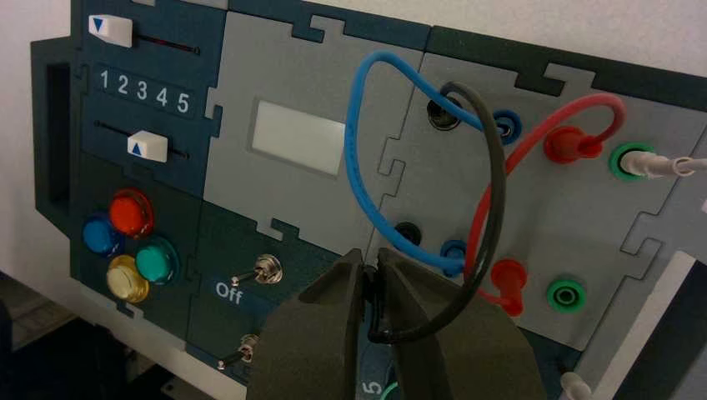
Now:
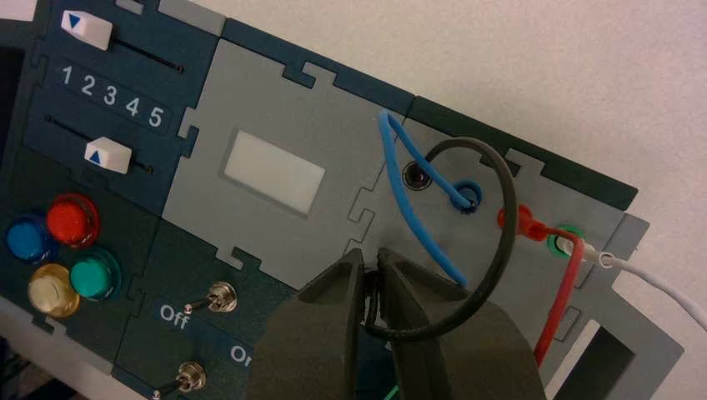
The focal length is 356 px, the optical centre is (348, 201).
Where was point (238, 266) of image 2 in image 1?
[279, 237]
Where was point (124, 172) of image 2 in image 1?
[164, 160]
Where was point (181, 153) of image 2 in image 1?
[210, 134]
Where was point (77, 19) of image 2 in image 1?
[100, 22]
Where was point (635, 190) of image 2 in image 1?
out of view
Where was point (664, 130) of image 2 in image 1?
out of view
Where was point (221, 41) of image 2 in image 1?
[229, 13]
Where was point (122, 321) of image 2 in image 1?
[185, 301]
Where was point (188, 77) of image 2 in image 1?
[205, 58]
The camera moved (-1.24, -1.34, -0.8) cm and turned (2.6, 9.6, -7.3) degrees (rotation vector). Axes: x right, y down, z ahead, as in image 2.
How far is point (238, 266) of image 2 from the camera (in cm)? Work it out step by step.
Same point in image 1: (279, 237)
Lens distortion: small
With the camera's turn undone = (279, 237) rotated by (-2.6, -9.6, 7.3) degrees = (209, 242)
Shift in x = 209 - 238 = -29 px
Pixels from centre = 209 - 348 = -139 px
Depth = (focal length * move right - pixels from centre * move ahead) / shift = (356 * (-1.24) - (-139) * (-0.8)) / (-29) = (-441.44 - 111.2) / (-29) = -552.64 / (-29) = 19.1 cm
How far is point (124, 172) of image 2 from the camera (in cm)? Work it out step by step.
Same point in image 1: (164, 160)
Lens distortion: small
With the camera's turn undone = (164, 160) rotated by (-2.6, -9.6, 7.3) degrees = (89, 143)
Shift in x = 89 - 124 = -35 px
Pixels from centre = 89 - 348 = -259 px
Depth = (focal length * move right - pixels from centre * move ahead) / shift = (356 * (-1.24) - (-259) * (-0.8)) / (-35) = (-441.44 - 207.2) / (-35) = -648.64 / (-35) = 18.5 cm
